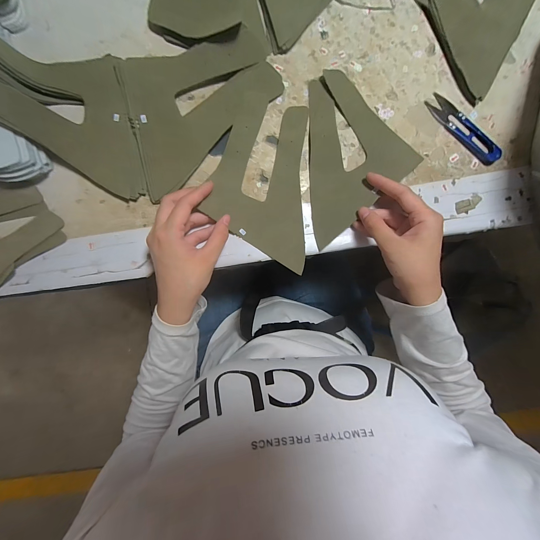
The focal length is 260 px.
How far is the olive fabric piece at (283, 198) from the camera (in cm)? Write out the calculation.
Endpoints: (264, 61), (299, 273)
True size ≈ 25.1 cm
Size in the image = √((299 - 264)² + (273 - 61)²) = 215 px
Depth = focal length × true size / size in the image = 260 × 25.1 / 215 = 30.4 cm
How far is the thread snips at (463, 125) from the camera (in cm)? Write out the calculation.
Endpoints: (425, 101), (493, 164)
True size ≈ 10.7 cm
Size in the image = √((493 - 425)² + (164 - 101)²) = 93 px
Depth = focal length × true size / size in the image = 260 × 10.7 / 93 = 29.9 cm
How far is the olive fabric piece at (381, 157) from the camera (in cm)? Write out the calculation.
Endpoints: (325, 69), (325, 247)
True size ≈ 20.5 cm
Size in the image = 247 - 69 = 178 px
Depth = focal length × true size / size in the image = 260 × 20.5 / 178 = 29.9 cm
